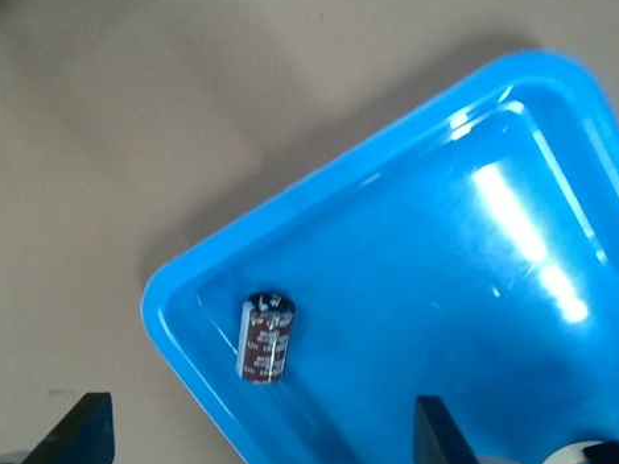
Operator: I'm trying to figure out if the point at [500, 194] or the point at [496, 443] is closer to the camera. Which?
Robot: The closer one is the point at [500, 194].
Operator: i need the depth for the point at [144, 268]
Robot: Depth: 0.312 m.
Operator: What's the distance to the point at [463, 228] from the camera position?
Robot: It's 0.285 m away.
